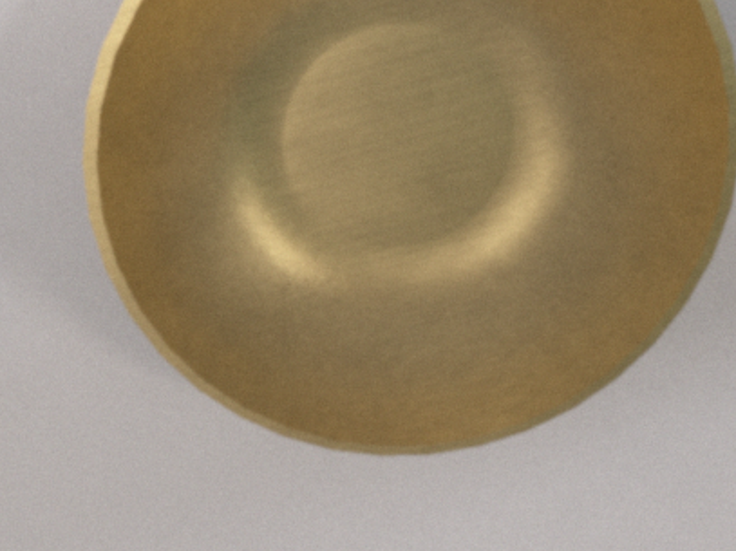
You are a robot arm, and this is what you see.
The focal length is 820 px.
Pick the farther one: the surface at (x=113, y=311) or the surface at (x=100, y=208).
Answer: surface at (x=113, y=311)
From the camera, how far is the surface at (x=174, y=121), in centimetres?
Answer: 20.0
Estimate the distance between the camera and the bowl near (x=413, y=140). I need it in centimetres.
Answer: 22.2
